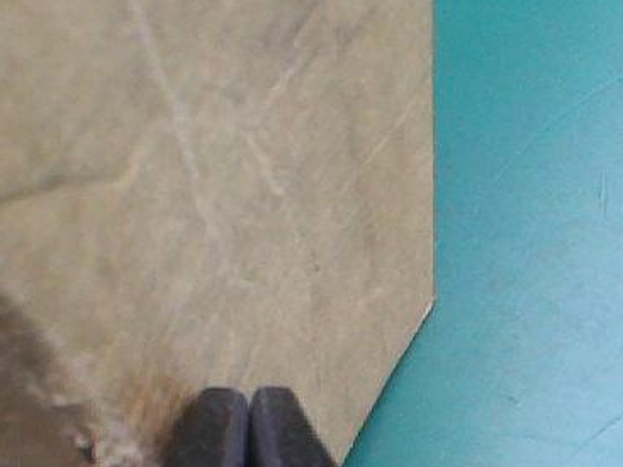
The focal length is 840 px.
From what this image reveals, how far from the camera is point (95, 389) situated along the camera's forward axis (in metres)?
0.094

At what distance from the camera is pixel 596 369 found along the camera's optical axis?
22.8cm

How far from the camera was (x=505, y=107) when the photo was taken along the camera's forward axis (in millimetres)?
270

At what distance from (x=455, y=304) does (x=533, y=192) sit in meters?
0.042

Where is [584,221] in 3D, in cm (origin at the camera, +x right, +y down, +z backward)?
(7.7, -0.3, -24.7)

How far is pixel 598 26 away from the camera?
0.277m

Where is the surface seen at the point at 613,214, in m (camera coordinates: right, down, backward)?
(0.085, -0.005, -0.247)

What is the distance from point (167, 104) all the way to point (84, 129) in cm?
1.5

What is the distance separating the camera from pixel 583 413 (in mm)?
224

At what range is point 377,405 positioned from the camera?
0.765ft

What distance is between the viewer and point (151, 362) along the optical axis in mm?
104

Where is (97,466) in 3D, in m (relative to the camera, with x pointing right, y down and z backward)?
(-0.026, 0.028, -0.100)

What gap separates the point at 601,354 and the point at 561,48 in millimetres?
102

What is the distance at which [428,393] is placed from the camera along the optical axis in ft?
0.763

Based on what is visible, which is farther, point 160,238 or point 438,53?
point 438,53

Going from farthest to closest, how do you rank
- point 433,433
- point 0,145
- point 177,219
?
point 433,433 > point 177,219 > point 0,145

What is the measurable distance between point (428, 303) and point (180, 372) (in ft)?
0.431

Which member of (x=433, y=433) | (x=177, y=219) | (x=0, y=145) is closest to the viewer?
(x=0, y=145)

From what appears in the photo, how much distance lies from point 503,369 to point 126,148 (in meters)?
0.163

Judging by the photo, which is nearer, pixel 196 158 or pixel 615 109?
pixel 196 158

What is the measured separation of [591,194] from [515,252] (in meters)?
0.028

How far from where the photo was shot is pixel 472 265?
24.7 cm

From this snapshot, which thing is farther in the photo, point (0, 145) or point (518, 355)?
point (518, 355)
